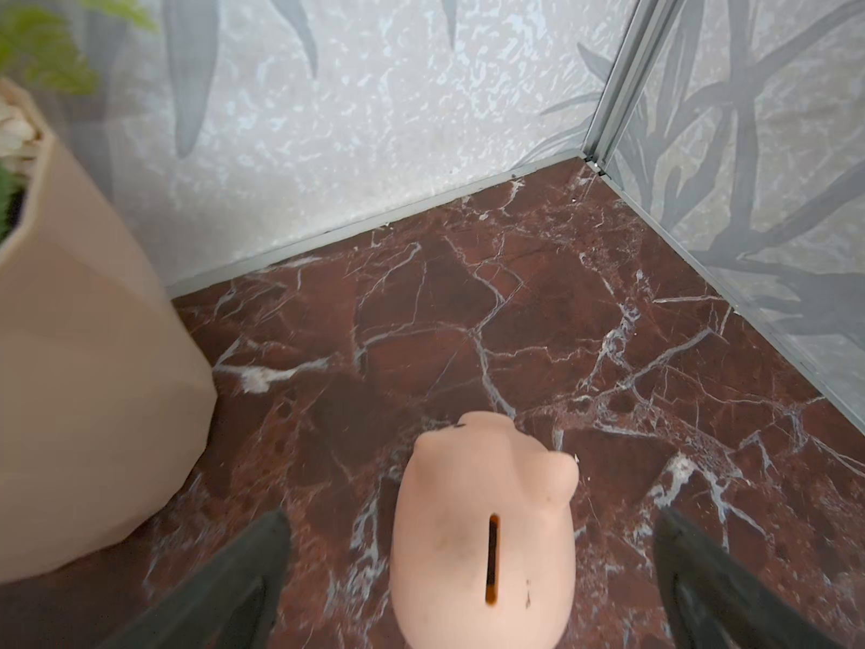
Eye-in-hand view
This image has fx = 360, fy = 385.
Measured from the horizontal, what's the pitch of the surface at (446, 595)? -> ~30 deg.
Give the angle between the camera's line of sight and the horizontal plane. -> ~59 deg.
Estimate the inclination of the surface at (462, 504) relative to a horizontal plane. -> ~9 deg.
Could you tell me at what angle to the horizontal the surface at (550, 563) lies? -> ~30 deg.
